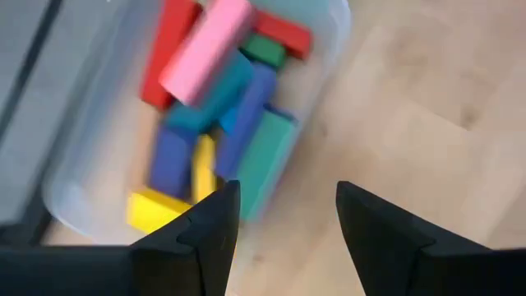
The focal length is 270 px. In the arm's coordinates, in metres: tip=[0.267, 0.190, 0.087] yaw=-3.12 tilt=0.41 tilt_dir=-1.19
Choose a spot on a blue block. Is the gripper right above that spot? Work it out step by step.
Blue block: at (258, 94)
Where the gripper would land: (298, 180)
Offset right in the image ≈ -0.022 m
Offset up in the image ≈ 0.055 m
Image right, in the arm's axes = (cos(yaw), sin(yaw)) = (cos(-3.12), sin(-3.12)) = (-1.000, -0.022)
Image up, in the arm's axes = (-sin(yaw), cos(yaw)) = (0.022, -1.000)
Move = offset right × image right + offset up × image up = -0.022 × (-1.000, -0.022) + 0.055 × (0.022, -1.000) = (0.023, -0.055) m
New position = tip + move = (0.267, 0.190) + (0.023, -0.055) = (0.290, 0.135) m
Distance to move = √(0.023² + (-0.055)²) = 0.060 m
Lined up (within 0.02 m)? 0.060 ≥ 0.02, so no
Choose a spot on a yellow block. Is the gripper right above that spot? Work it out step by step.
Yellow block: at (203, 161)
Where the gripper would land: (298, 180)
Offset right in the image ≈ -0.061 m
Offset up in the image ≈ 0.014 m
Image right, in the arm's axes = (cos(yaw), sin(yaw)) = (cos(-3.12), sin(-3.12)) = (-1.000, -0.022)
Image up, in the arm's axes = (-sin(yaw), cos(yaw)) = (0.022, -1.000)
Move = offset right × image right + offset up × image up = -0.061 × (-1.000, -0.022) + 0.014 × (0.022, -1.000) = (0.061, -0.013) m
New position = tip + move = (0.267, 0.190) + (0.061, -0.013) = (0.328, 0.177) m
Distance to move = √(0.061² + (-0.013)²) = 0.062 m
Lined up (within 0.02 m)? 0.062 ≥ 0.02, so no
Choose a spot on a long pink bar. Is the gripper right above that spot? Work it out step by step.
Long pink bar: at (196, 62)
Where the gripper would land: (298, 180)
Offset right in the image ≈ -0.059 m
Offset up in the image ≈ 0.074 m
Image right, in the arm's axes = (cos(yaw), sin(yaw)) = (cos(-3.12), sin(-3.12)) = (-1.000, -0.022)
Image up, in the arm's axes = (-sin(yaw), cos(yaw)) = (0.022, -1.000)
Move = offset right × image right + offset up × image up = -0.059 × (-1.000, -0.022) + 0.074 × (0.022, -1.000) = (0.061, -0.073) m
New position = tip + move = (0.267, 0.190) + (0.061, -0.073) = (0.328, 0.117) m
Distance to move = √(0.061² + (-0.073)²) = 0.095 m
Lined up (within 0.02 m)? 0.095 ≥ 0.02, so no
